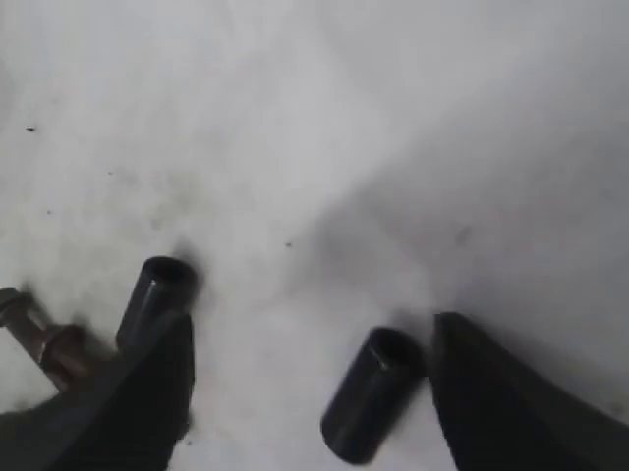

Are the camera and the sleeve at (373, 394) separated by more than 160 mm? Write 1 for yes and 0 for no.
0
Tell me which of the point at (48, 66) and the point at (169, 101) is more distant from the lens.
I'd go with the point at (48, 66).
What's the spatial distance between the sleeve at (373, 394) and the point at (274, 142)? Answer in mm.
80 mm or so.
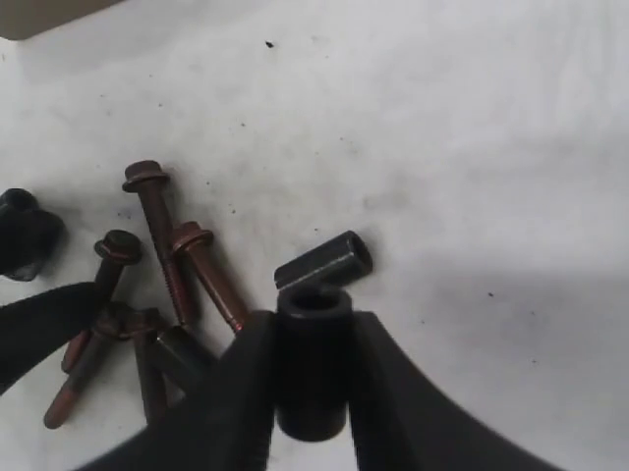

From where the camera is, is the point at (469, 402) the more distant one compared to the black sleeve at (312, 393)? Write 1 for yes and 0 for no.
1
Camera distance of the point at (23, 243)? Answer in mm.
Around 230 mm.
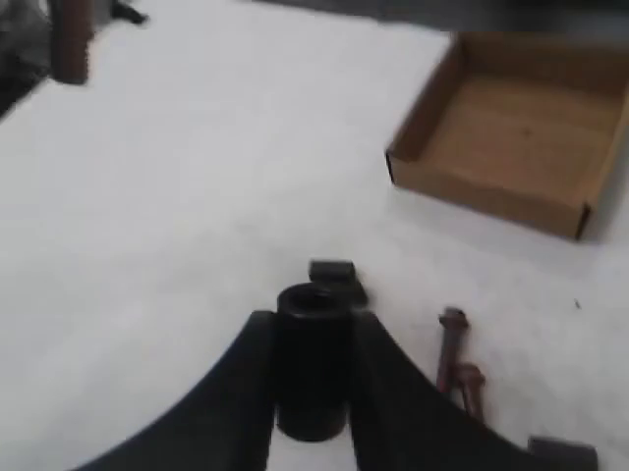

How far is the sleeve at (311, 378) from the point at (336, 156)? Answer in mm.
Best guess: 365 mm.
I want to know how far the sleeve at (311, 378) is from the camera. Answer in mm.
The camera is 105 mm from the sleeve at (311, 378).
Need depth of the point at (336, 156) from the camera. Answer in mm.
That's 458 mm.
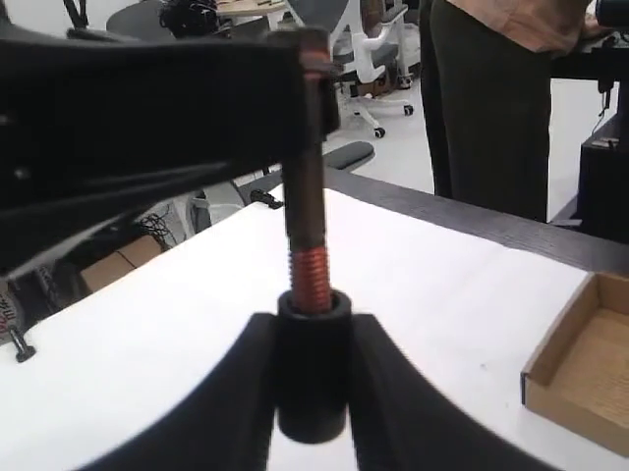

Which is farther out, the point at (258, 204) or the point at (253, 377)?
Farther: the point at (258, 204)
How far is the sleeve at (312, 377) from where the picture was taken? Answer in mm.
105 mm or so.
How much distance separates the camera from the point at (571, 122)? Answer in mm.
Estimated at 2434 mm.
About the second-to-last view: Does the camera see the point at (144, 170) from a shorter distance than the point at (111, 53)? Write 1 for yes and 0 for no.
1
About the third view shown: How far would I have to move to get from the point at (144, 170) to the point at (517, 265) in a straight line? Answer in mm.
That's roughly 376 mm.
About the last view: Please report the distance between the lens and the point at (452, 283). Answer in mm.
553 mm, roughly.
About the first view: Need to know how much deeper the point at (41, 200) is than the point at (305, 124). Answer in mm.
69 mm.
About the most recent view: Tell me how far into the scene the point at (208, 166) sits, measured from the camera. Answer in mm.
Looks like 96 mm.
